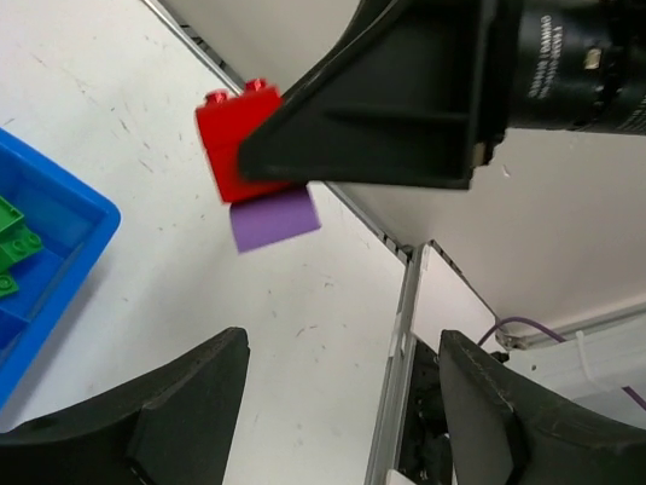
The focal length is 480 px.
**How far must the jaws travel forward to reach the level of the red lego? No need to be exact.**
about 7 cm

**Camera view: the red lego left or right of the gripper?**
left

